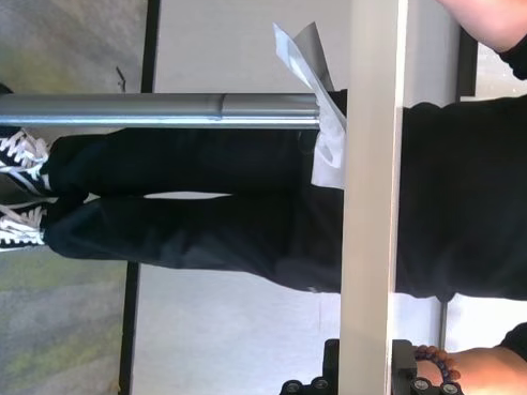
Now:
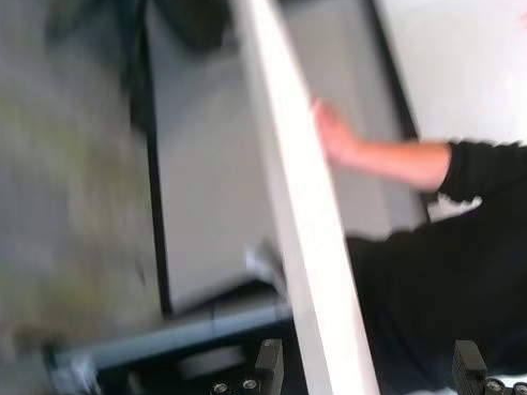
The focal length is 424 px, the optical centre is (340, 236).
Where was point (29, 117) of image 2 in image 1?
out of view
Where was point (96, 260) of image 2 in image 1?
[69, 39]
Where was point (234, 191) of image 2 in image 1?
[249, 11]
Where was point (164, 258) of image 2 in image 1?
[152, 67]
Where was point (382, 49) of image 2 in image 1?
out of view
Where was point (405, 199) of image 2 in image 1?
[439, 85]
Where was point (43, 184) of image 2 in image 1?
out of view
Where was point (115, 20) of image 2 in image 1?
out of view
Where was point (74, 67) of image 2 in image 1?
out of view
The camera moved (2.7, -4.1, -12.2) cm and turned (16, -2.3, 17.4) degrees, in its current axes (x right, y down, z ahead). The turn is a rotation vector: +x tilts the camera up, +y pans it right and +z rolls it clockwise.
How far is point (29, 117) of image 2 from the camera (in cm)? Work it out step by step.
Match in image 1: out of view, so can't triangulate
Depth ≈ 113.9 cm
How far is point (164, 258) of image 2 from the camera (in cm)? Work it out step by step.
Match in image 1: (152, 67)
Lens distortion: small
Without the rotation = (152, 67) rotated by (-16, 2.3, -17.4) degrees = (159, 249)
Disparity in y = 249 - 258 = -9 px, too small to triangulate
Depth ≈ 157.2 cm
